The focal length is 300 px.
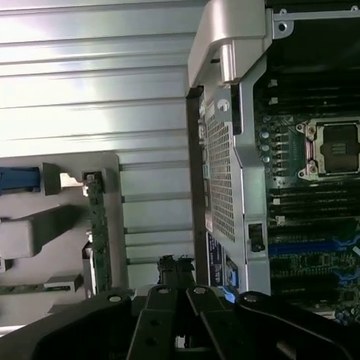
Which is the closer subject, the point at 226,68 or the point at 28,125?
the point at 226,68

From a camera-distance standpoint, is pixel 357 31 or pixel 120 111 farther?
pixel 120 111

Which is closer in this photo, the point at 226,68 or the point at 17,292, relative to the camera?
the point at 226,68

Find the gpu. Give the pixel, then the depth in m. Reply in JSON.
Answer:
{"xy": [97, 229], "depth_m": 0.294}

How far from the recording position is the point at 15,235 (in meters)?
0.215

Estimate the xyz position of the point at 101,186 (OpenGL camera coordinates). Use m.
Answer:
(-0.086, -0.008, -0.315)

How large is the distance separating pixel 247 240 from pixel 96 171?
18.6 cm

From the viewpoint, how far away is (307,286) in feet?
1.208

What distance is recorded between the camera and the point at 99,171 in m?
0.320

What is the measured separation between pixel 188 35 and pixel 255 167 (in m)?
0.236

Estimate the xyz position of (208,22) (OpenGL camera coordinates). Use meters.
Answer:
(0.020, 0.113, -0.213)

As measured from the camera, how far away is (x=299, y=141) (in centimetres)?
36.3

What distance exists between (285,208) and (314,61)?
16.8cm

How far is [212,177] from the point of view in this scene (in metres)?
0.306

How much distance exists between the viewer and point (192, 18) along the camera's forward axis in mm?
366

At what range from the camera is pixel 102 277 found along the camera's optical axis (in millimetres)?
300

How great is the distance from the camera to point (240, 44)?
207mm

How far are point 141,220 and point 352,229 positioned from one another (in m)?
0.258
